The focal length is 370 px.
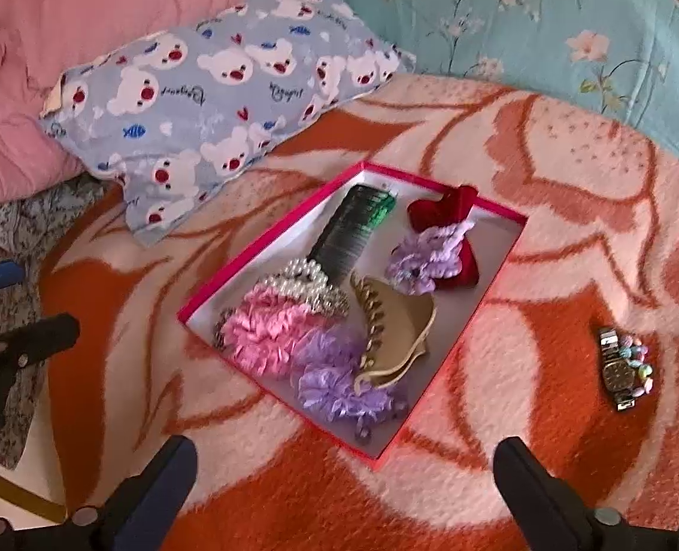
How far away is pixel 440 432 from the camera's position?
0.234m

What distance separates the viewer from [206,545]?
0.192m

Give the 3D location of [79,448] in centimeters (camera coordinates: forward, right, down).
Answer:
(27.8, -27.0, 16.5)

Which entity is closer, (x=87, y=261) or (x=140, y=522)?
(x=140, y=522)

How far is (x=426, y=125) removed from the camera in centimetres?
51.3

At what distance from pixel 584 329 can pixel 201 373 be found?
34.1 cm

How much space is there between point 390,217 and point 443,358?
185mm

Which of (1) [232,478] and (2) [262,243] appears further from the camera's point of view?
(2) [262,243]

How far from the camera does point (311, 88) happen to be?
20.28 inches

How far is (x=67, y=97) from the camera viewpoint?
1.179ft

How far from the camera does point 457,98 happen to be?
1.731 ft

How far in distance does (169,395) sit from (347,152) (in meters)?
0.396

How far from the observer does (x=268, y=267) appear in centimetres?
36.1

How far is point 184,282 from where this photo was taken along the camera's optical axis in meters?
0.376

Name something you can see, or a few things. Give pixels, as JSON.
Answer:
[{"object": "red-rimmed box", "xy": [239, 285]}]

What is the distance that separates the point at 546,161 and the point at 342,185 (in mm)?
276

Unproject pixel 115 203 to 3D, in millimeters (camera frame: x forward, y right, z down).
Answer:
(538, -377, -137)
